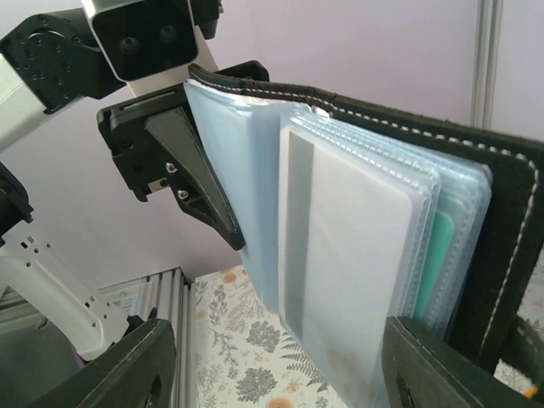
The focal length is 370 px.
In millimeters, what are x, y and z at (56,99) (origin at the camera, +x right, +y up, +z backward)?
(-167, 81, -283)

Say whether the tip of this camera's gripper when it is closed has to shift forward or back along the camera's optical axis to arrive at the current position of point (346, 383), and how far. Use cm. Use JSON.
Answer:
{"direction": "forward", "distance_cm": 3.1}

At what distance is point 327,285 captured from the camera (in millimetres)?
116

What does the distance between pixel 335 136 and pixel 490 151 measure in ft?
0.13

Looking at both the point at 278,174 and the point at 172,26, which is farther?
the point at 172,26

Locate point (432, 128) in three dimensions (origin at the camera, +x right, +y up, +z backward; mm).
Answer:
(36, 17, -83)

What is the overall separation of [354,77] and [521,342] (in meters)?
0.69

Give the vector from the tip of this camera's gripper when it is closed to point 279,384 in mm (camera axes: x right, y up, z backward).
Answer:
(8, -239, -454)

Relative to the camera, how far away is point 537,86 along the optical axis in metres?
0.64

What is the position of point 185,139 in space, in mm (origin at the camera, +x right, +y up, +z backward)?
(-43, 32, -184)

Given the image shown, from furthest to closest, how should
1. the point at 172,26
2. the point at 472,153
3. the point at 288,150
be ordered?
the point at 172,26 → the point at 288,150 → the point at 472,153

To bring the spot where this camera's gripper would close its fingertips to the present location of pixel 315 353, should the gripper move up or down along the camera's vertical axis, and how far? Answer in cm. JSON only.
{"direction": "down", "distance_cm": 2.3}

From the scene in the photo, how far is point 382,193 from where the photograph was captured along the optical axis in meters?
0.08

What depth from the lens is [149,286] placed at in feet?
2.66

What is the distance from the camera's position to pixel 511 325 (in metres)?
0.08

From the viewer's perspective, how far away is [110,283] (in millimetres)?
831

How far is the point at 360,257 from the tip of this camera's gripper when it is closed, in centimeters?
2.9

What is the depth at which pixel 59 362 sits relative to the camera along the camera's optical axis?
67.2 centimetres

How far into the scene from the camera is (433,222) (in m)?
0.08

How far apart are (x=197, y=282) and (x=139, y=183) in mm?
603

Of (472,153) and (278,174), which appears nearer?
(472,153)

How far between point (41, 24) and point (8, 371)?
700 millimetres

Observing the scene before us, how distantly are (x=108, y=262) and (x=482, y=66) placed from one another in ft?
2.90

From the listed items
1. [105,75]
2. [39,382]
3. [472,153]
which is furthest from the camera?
[39,382]

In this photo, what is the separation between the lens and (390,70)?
2.326ft

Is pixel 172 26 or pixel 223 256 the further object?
pixel 223 256

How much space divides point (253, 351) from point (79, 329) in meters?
0.28
